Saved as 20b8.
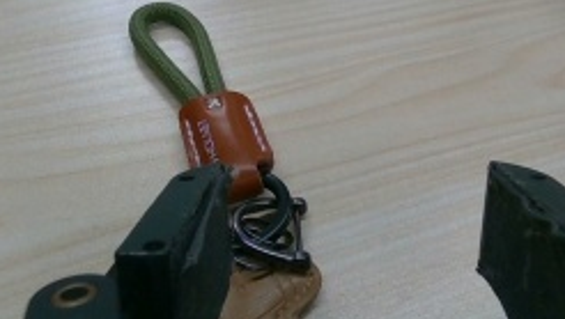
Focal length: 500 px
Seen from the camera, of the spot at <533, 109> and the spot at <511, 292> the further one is the spot at <533, 109>.
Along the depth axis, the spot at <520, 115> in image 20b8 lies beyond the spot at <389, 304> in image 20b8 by 0.049 metres.
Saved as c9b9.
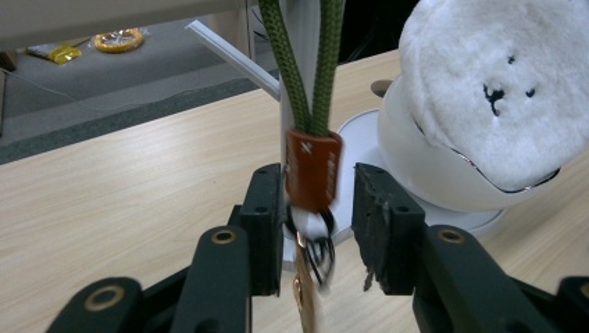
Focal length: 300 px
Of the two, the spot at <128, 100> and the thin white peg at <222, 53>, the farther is the spot at <128, 100>.
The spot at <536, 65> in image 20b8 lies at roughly 0.202 metres from the camera.
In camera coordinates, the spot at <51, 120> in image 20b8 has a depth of 0.172 metres.
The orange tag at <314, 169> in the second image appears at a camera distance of 0.095 metres.
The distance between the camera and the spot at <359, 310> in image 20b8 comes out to 0.131 metres.
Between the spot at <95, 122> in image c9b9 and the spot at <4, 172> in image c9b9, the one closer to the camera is the spot at <4, 172> in image c9b9.
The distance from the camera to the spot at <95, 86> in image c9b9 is 1.495 metres.
